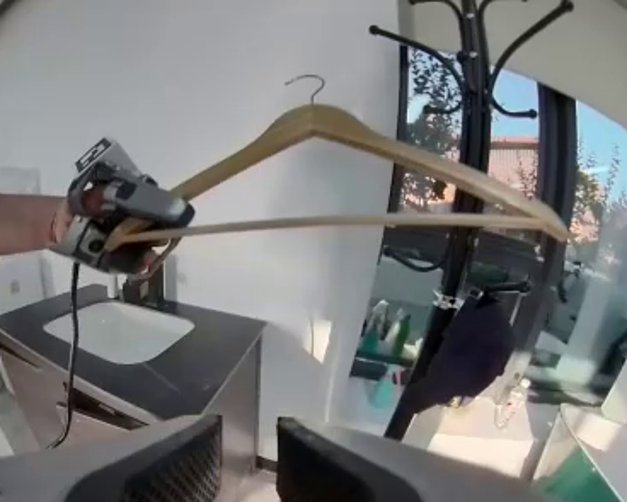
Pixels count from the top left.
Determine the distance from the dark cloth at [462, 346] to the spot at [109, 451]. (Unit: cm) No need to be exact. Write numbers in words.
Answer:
Forty-seven centimetres.
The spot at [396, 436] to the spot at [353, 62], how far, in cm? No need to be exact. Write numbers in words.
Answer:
Ninety-six centimetres.
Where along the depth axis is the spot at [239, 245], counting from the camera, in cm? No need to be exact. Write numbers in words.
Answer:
Seventy-five centimetres.
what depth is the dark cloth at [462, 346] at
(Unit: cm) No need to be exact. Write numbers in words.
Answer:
Thirty-nine centimetres.
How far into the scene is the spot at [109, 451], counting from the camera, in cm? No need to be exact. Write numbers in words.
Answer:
Five centimetres.
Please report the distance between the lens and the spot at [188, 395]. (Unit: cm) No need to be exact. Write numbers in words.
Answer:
Thirty-nine centimetres.
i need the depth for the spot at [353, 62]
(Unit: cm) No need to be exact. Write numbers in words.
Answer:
Sixty-six centimetres.
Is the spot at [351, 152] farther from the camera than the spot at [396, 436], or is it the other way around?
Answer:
The spot at [351, 152].
